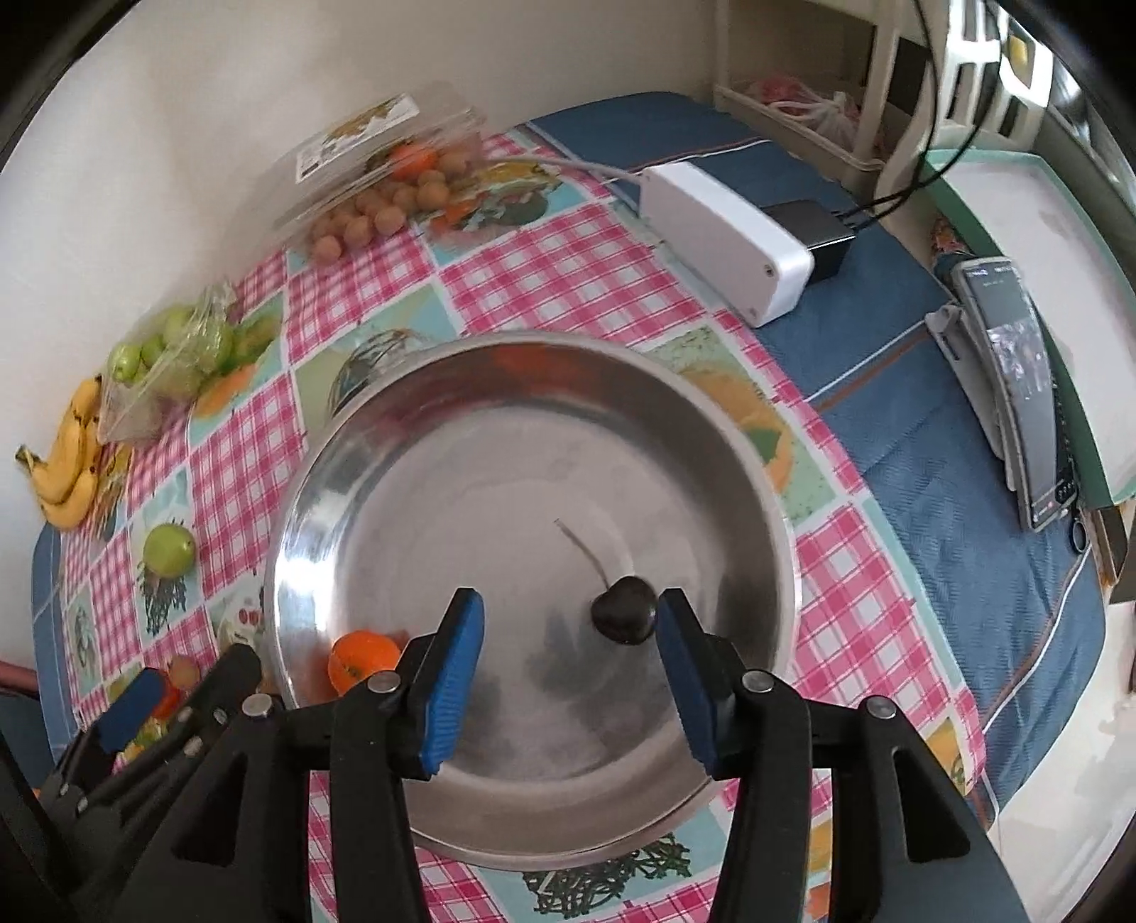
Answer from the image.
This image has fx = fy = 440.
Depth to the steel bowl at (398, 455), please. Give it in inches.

Approximately 8.5 in

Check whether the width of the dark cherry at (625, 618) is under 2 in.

Yep

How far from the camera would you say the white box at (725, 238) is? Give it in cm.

Approximately 19.4 cm

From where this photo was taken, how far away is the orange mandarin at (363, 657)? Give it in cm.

Approximately 16.5 cm

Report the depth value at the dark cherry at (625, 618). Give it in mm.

Approximately 161 mm

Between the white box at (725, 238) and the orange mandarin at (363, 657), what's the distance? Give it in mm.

Approximately 272 mm

